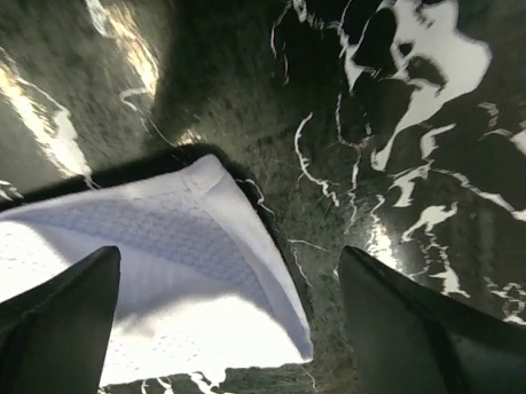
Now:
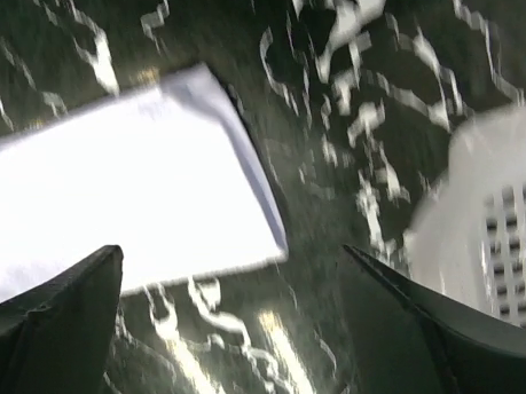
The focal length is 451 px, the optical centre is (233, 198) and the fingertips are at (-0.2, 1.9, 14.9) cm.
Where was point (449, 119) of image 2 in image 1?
out of view
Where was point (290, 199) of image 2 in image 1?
[317, 296]
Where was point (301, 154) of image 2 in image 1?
[338, 251]
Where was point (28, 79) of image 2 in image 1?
out of view
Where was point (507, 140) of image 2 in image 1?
out of view
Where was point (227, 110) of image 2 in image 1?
[241, 204]
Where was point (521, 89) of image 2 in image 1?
out of view
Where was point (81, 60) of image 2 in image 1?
[33, 138]
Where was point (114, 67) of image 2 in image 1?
[83, 150]
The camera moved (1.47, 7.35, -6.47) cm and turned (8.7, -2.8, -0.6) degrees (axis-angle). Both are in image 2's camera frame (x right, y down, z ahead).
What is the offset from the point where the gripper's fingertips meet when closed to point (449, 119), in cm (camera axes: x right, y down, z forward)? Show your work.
In image 1: out of view, so can't triangulate
Estimated depth ≈ 21.9 cm
Right of the camera = (x - centre x) * depth / focal length = (449 - 233) * 21.9 / 451 = 10.5 cm
Down from the camera = (y - centre y) * depth / focal length = (119 - 198) * 21.9 / 451 = -3.8 cm
From the fingertips = (right, down, depth) - fingertips = (10.5, -3.8, 21.9) - (-0.2, 1.9, 14.9) = (10.7, -5.7, 7.0) cm
Would the fingertips close on that exact spot? no
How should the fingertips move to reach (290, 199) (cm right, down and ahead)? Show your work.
In image 1: (317, 296)
Lens distortion: small
With the camera's turn undone = (317, 296) rotated by (-8.7, 2.8, 0.6) degrees = (343, 373)
Parallax in y = 373 - 199 = 174 px
Pixels from centre = 373 - 198 = 175 px
Depth = (focal length * move down - pixels from centre * move ahead) / parallax = (451 * 7.35 - 175 * (-6.47)) / 174 = (3314.85 - (-1132.25)) / 174 = 4447.1 / 174 = 25.6 cm
Right of the camera = (x - centre x) * depth / focal length = (290 - 233) * 25.6 / 451 = 3.2 cm
Down from the camera = (y - centre y) * depth / focal length = (199 - 198) * 25.6 / 451 = 0.1 cm
From the fingertips = (right, down, depth) - fingertips = (3.2, 0.1, 25.6) - (-0.2, 1.9, 14.9) = (3.4, -1.8, 10.7) cm
Would the fingertips close on that exact spot? no
